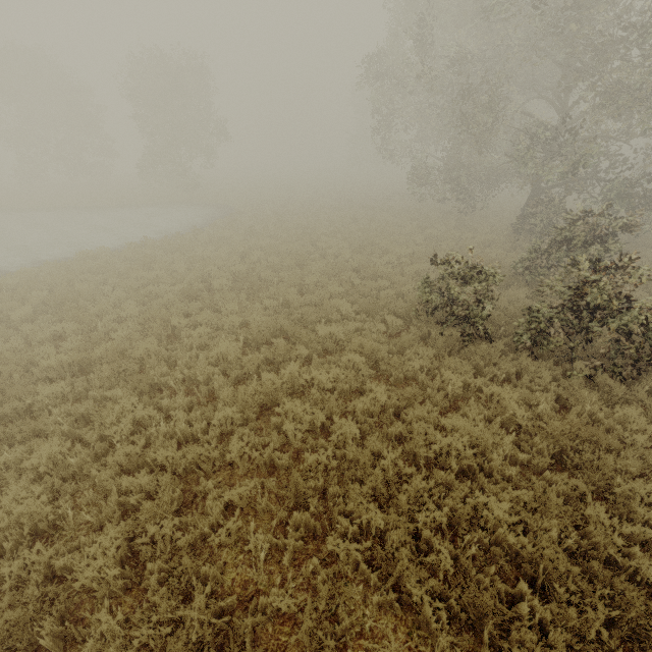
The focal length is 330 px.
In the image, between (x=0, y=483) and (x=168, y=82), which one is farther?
(x=168, y=82)

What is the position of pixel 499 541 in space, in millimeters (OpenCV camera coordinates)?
(2373, 2943, 4453)

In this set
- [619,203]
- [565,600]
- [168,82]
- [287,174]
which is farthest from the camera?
[287,174]

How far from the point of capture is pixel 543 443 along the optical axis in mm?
5617

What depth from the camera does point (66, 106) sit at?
3147 cm

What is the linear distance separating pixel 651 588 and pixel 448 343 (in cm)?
529

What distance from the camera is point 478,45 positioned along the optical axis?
53.1ft

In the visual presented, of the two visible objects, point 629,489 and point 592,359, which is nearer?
point 629,489

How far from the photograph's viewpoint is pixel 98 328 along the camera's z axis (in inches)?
363

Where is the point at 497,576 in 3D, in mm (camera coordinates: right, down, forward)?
(2117, 3084, 4020)

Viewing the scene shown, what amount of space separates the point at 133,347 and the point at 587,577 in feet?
32.1

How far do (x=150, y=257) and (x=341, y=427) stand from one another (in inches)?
472

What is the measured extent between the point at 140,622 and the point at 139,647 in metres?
0.23

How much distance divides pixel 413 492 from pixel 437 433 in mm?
1147

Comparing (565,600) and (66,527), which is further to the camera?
(66,527)

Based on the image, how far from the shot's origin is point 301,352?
8.14m

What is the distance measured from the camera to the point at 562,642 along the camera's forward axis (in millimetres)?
3541

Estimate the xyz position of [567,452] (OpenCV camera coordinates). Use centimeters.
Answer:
(417, 219, 562)

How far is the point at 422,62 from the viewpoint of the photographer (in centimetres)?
1547

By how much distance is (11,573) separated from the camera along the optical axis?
163 inches

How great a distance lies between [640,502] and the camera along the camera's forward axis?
4656 millimetres

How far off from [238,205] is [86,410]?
76.7 feet

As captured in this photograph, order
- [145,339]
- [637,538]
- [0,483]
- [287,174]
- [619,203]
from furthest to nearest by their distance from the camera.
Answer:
[287,174] → [619,203] → [145,339] → [0,483] → [637,538]
